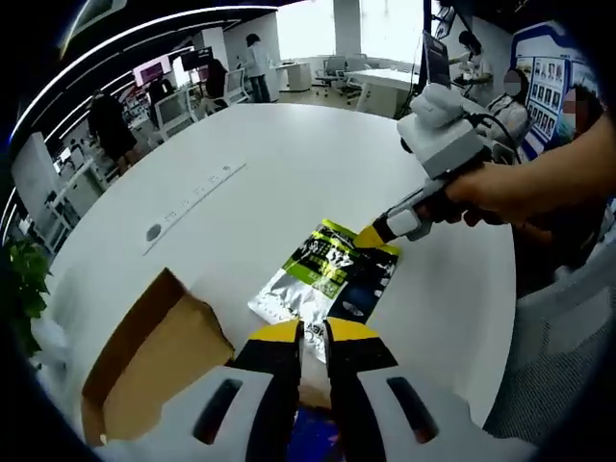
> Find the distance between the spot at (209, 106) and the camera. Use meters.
Roughly 2.371 m from the viewpoint.
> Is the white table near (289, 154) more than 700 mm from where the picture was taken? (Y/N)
N
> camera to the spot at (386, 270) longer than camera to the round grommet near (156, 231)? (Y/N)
N
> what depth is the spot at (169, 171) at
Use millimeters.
Roughly 456 mm from the viewpoint.
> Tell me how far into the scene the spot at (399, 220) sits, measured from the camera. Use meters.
0.181 m, roughly.
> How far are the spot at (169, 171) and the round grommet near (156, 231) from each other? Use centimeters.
Straight line: 24.9 cm.
